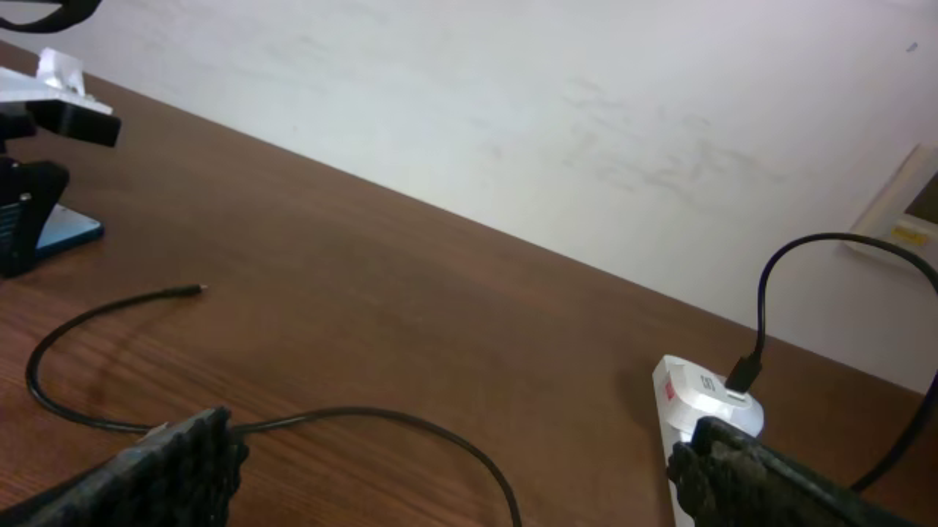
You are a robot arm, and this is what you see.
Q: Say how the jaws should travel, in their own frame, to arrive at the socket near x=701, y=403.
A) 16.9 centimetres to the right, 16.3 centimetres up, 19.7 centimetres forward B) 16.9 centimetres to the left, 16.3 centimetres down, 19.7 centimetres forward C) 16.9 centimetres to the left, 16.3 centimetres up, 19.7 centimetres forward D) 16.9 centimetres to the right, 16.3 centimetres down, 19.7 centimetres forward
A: D)
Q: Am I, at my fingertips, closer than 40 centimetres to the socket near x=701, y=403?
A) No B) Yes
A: B)
